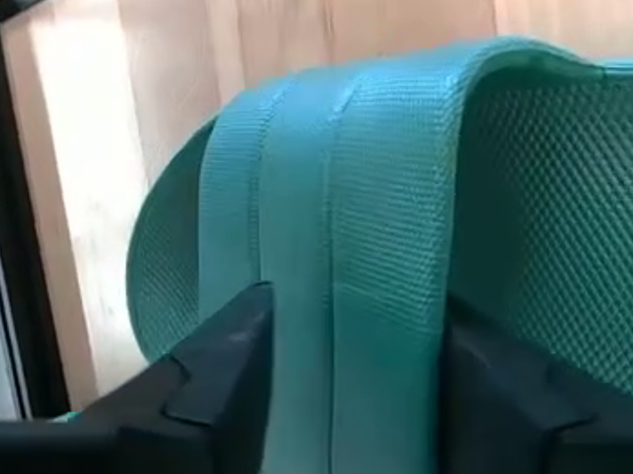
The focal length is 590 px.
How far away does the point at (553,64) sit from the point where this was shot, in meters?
0.099 m

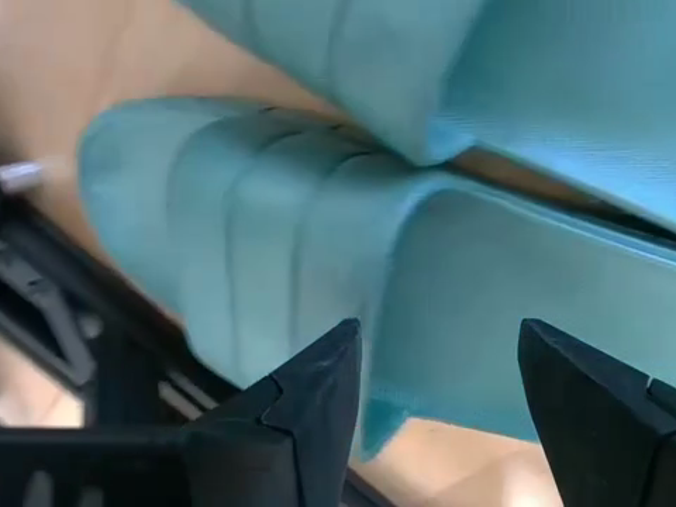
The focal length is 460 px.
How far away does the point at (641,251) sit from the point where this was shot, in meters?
0.125 m

